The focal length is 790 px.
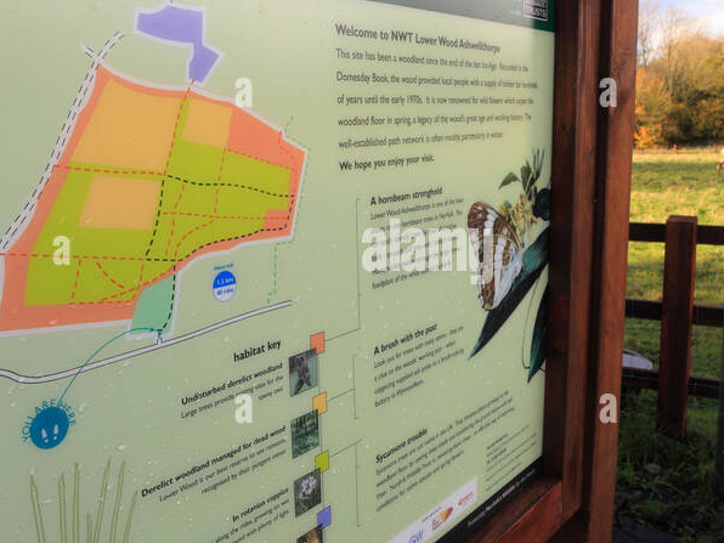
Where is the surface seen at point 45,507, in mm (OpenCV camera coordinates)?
(-313, 237, 812)

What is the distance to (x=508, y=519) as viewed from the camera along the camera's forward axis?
1553mm

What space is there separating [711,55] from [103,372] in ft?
128

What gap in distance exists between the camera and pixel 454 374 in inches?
55.2

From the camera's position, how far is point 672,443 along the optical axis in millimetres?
4899

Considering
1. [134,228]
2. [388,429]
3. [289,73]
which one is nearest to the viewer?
[134,228]

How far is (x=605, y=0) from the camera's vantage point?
1.63 metres

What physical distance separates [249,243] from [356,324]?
249 millimetres

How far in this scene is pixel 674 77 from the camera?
34174 mm

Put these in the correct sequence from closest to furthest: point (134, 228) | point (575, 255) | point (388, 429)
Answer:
1. point (134, 228)
2. point (388, 429)
3. point (575, 255)

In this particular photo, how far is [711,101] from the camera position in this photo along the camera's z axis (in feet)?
109

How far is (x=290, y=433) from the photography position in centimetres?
106

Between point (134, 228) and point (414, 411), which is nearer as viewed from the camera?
point (134, 228)

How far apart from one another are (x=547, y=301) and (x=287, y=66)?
87cm

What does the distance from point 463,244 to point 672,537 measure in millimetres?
3431

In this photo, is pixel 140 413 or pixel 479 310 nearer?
pixel 140 413

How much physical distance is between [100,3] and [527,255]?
3.25ft

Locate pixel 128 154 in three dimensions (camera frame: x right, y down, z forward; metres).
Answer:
(-0.24, -0.12, 0.84)

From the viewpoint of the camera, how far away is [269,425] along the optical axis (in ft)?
3.38

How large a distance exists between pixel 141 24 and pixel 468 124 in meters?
0.67

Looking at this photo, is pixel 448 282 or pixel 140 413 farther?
pixel 448 282

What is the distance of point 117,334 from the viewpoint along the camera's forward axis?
2.79ft

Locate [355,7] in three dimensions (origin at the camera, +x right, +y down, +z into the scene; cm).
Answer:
(-1, -36, 111)
